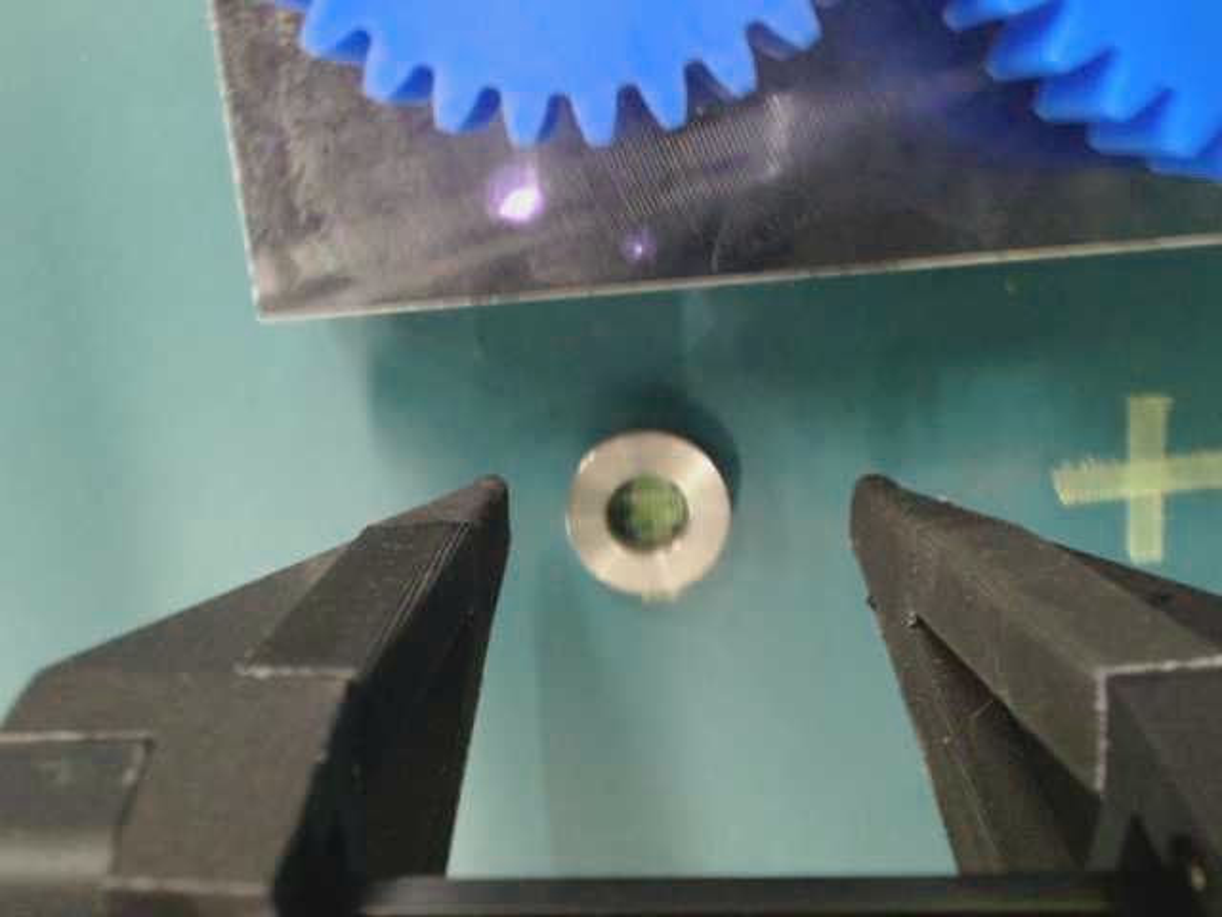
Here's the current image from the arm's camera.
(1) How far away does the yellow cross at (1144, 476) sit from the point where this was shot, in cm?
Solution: 18.0
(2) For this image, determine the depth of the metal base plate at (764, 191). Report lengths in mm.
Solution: 148
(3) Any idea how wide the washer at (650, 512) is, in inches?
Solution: 0.9
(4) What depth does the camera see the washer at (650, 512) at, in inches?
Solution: 7.2
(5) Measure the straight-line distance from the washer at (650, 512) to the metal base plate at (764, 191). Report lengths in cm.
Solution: 5.4
